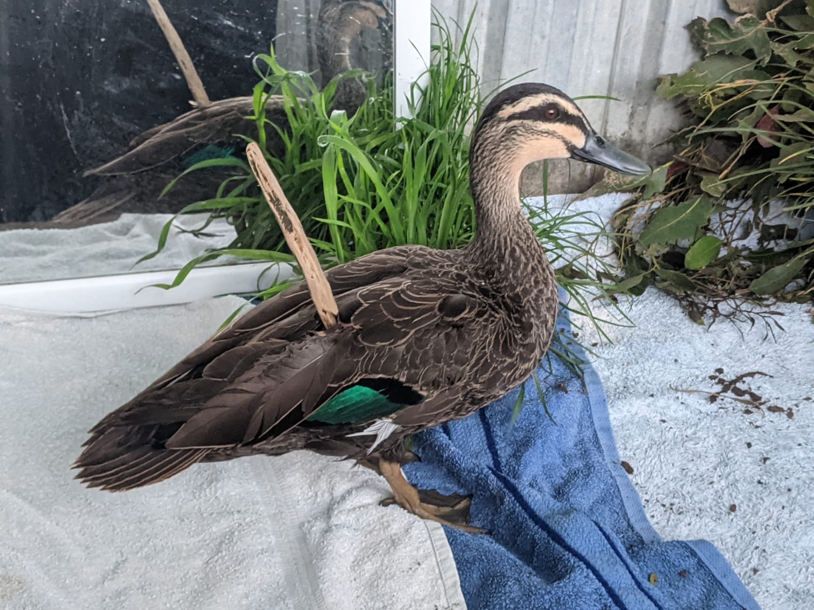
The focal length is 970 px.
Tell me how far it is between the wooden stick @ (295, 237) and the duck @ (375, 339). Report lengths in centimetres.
10.0
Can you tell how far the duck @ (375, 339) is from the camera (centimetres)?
67.3
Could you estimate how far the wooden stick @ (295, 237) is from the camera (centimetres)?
61.7
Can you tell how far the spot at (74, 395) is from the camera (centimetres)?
86.3
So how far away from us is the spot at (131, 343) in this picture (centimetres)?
93.8
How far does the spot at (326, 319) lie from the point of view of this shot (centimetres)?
66.6
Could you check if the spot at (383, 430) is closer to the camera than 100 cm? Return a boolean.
true
